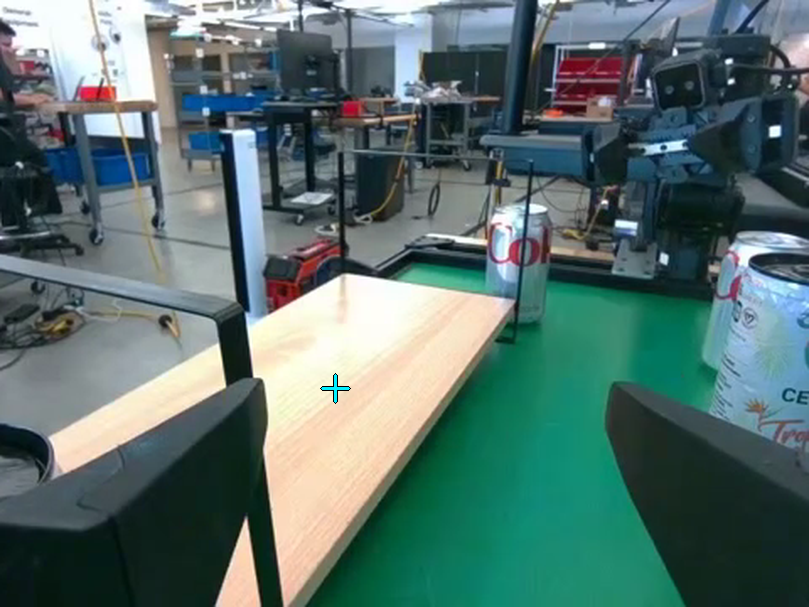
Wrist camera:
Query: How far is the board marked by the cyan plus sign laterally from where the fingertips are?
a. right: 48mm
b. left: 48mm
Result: b.
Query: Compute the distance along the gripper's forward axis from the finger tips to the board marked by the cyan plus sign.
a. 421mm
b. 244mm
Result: b.
